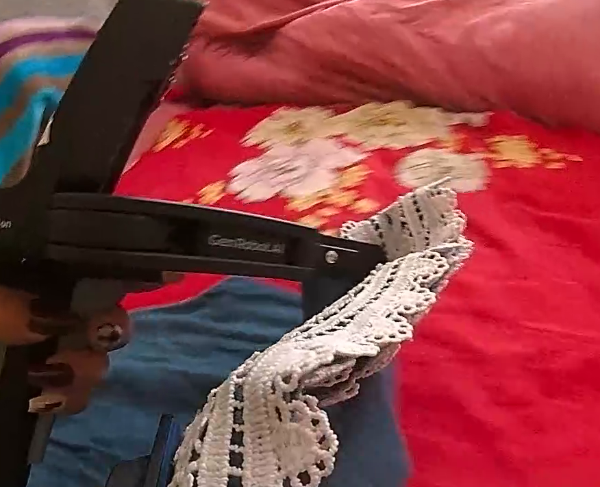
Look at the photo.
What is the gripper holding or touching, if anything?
A strip of white crocheted lace
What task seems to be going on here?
Handling or moving a lace trim
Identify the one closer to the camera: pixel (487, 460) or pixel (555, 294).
Pixel (487, 460)
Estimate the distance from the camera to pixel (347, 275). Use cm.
Approx. 17.2 centimeters
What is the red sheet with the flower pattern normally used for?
It is normally used to cover a bed or other surface.
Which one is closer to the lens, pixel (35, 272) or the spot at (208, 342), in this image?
Pixel (35, 272)
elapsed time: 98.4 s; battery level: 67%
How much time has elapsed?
98.4 s
